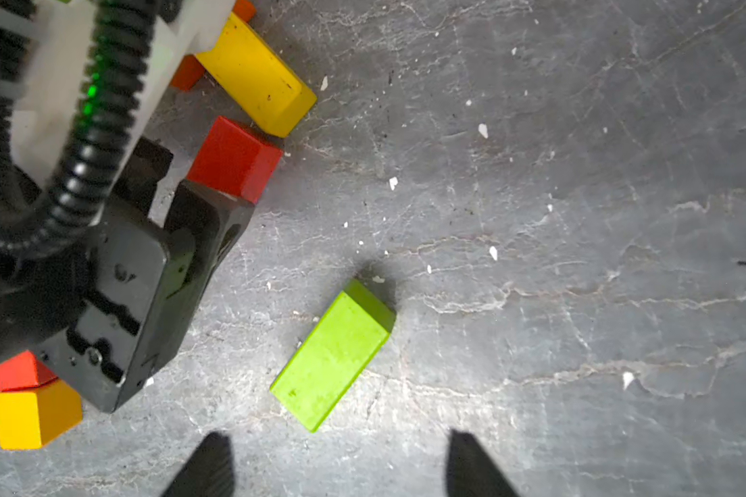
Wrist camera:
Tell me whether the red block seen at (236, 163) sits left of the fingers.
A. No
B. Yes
B
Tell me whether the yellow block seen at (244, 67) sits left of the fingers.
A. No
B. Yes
B
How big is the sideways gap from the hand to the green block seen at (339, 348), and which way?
Left by 0.006 m
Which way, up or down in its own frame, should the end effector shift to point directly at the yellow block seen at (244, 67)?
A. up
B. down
A
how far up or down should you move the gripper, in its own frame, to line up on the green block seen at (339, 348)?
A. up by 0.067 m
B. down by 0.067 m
B
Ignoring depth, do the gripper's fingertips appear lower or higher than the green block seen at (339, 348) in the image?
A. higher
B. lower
B
